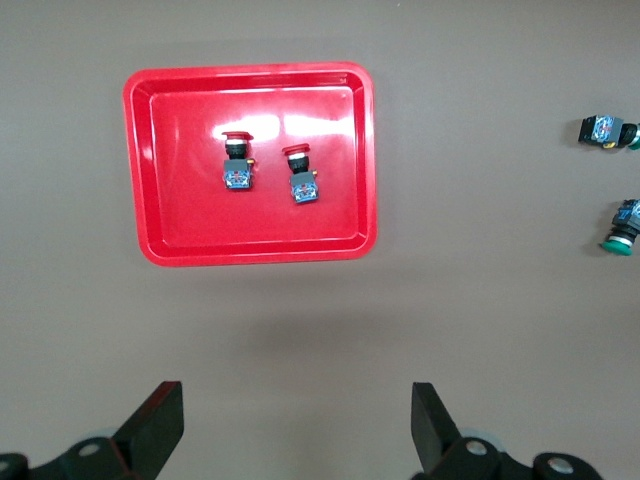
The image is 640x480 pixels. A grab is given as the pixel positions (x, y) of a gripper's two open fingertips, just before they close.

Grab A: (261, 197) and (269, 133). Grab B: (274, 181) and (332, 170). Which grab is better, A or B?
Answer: B

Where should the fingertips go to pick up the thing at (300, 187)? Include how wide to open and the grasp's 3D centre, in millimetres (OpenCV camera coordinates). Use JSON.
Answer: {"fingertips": [[283, 177], [323, 168]], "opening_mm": 58, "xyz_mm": [-28, -100, 546]}

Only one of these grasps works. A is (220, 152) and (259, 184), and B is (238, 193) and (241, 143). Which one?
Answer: A

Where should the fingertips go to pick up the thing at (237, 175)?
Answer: [[221, 161], [262, 160]]

